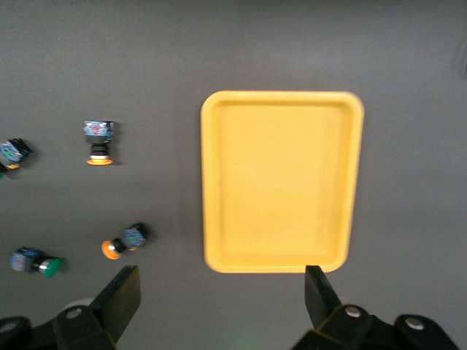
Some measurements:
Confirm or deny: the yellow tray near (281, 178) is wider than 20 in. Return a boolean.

False

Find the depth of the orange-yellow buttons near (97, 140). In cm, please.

47.7 cm.

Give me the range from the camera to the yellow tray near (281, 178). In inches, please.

20.6 in.

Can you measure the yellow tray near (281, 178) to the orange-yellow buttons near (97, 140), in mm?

329 mm.

